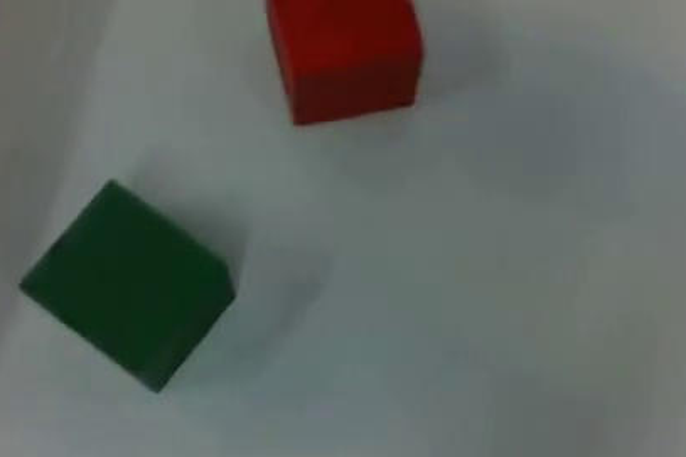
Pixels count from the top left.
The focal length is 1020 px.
Q: Quick one: depth of the red cube @ (343, 22)? [cm]
A: About 36.6 centimeters from the camera.
Q: Do you know how wide the green cube @ (128, 284) is? [cm]
A: I'd say 6.2 centimeters.
